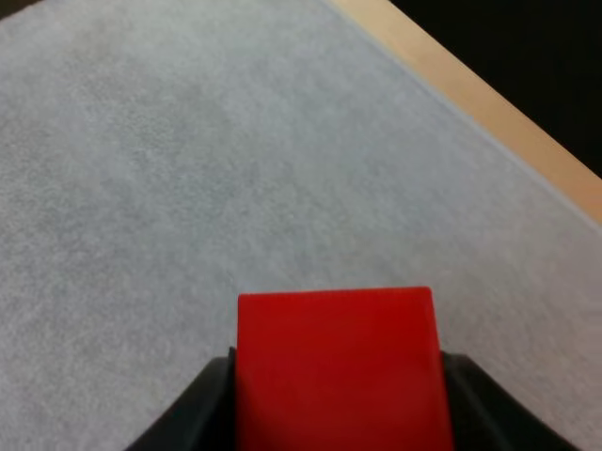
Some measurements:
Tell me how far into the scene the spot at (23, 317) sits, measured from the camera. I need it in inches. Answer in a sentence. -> The spot at (23, 317) has a depth from the camera of 15.4 inches.
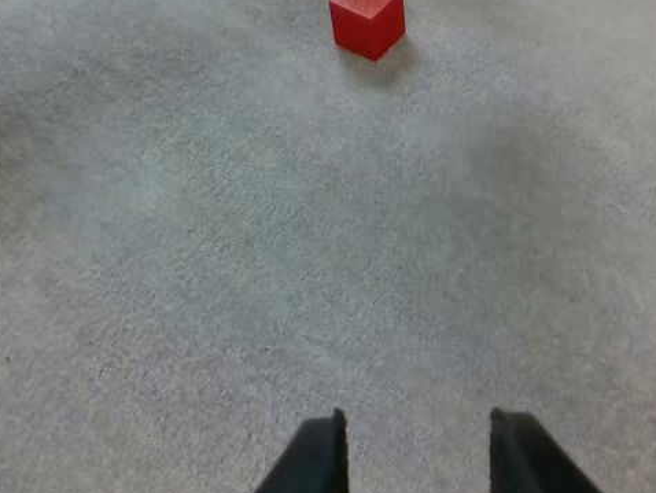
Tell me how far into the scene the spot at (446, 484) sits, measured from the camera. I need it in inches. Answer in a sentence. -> The spot at (446, 484) has a depth from the camera of 16.6 inches.
